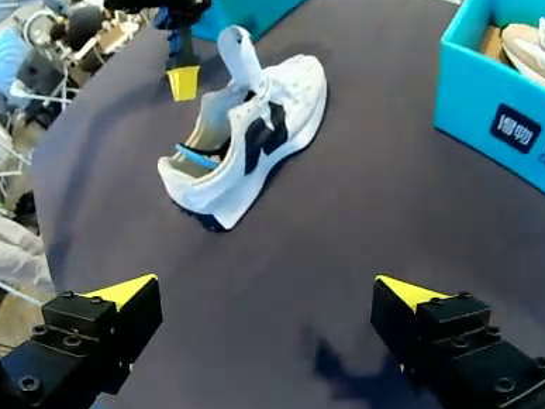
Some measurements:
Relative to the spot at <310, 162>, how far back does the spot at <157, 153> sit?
12.1 centimetres

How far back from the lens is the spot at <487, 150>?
29.4 centimetres

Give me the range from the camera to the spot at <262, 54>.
52.8 centimetres

